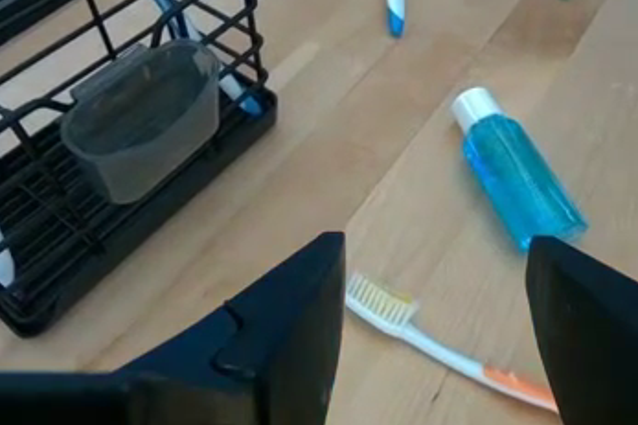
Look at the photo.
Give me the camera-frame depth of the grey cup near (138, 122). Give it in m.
0.211m.
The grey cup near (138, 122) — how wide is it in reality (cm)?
6.2cm.
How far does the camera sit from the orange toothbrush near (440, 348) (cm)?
24.7cm.
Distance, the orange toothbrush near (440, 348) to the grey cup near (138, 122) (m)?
0.148m.
